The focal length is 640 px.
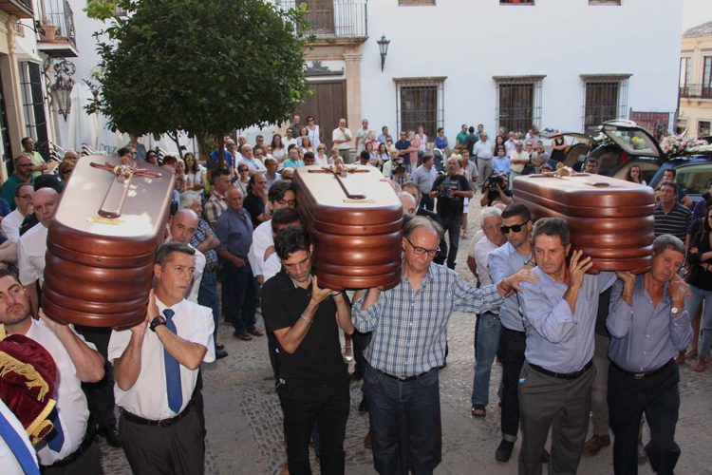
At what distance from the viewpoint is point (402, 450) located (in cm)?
391

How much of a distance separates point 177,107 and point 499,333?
3822 millimetres

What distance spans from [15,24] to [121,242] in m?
12.7

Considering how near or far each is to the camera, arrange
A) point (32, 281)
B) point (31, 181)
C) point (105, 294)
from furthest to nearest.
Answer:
point (31, 181)
point (32, 281)
point (105, 294)

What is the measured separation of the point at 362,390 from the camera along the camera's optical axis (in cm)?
585

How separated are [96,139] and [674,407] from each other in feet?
54.0

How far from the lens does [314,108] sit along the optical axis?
20.7 metres

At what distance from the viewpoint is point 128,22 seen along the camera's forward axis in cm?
651

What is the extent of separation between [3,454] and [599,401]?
4.19m

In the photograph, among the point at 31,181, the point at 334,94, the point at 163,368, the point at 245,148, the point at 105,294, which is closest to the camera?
the point at 105,294

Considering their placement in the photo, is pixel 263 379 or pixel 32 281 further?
pixel 263 379

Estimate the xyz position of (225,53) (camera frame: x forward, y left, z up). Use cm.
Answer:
(646, 132, 185)

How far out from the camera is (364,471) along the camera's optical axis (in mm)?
4625

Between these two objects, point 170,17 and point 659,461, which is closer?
point 659,461

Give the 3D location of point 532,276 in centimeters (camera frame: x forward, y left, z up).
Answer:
(364, -100, -22)

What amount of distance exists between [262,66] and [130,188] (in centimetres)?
350

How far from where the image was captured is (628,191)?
334 cm

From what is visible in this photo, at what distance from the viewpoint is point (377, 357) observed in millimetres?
3807

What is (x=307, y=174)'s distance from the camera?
423cm

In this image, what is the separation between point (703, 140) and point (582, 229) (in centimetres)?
770

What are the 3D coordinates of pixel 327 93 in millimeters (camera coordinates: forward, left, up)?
(20672, 904, 4643)

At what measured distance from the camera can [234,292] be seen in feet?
23.8

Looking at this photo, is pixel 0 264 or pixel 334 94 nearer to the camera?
pixel 0 264
